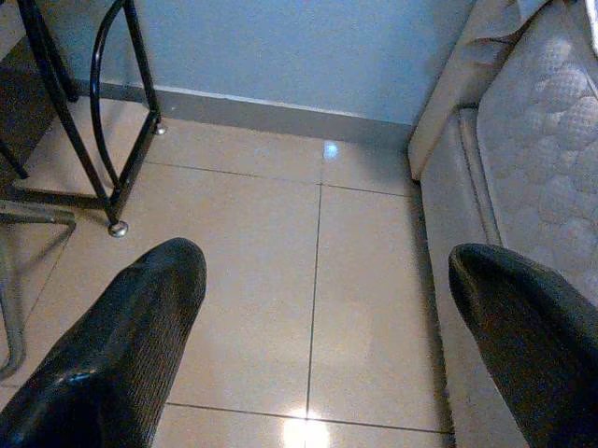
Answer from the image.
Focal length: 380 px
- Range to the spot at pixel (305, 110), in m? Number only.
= 1.088
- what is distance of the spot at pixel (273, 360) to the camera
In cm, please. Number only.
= 76.4
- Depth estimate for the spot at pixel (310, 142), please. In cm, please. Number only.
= 112.3
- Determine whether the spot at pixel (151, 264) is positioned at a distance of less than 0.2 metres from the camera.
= Yes.
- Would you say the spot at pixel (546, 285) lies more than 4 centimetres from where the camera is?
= Yes.
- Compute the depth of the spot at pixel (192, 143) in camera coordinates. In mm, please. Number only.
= 1090
